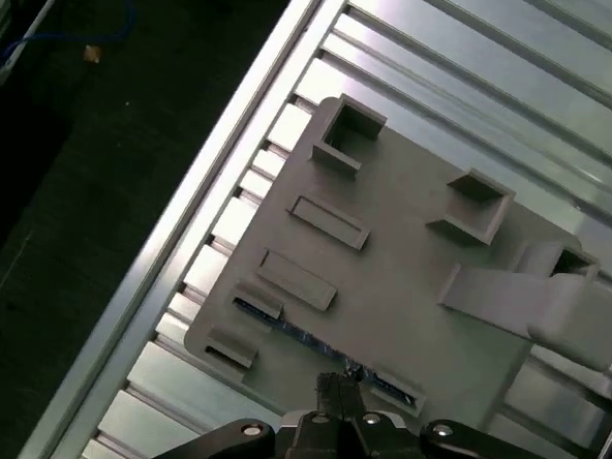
Depth check: which is nearer the camera, the grey fixture tray at 397,276 or the point at 100,208?
The grey fixture tray at 397,276 sits closer.
nearer the camera? the point at 396,322 or the point at 212,54
That's the point at 396,322.
From this vantage point, how far off is the point at 222,5?
Roughly 112.6 cm.
Which has the larger depth value, the point at 301,43 or the point at 126,124?
It's the point at 126,124.
Depth to the point at 113,392, please.
It's 29.0 cm away.
